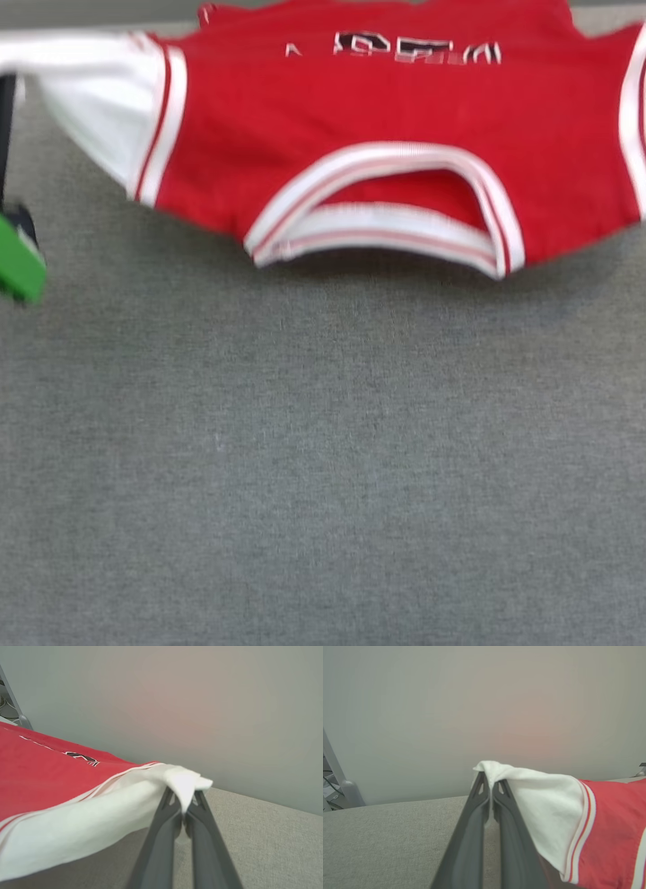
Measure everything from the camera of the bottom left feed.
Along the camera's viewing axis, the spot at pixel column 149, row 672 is 44 cm out.
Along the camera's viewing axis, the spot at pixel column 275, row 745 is 42 cm out.
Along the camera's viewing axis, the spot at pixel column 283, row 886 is 22 cm out.
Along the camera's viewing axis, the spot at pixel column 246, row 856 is 25 cm out.
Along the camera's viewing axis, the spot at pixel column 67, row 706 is 63 cm out.
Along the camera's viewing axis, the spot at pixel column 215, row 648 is 35 cm out.
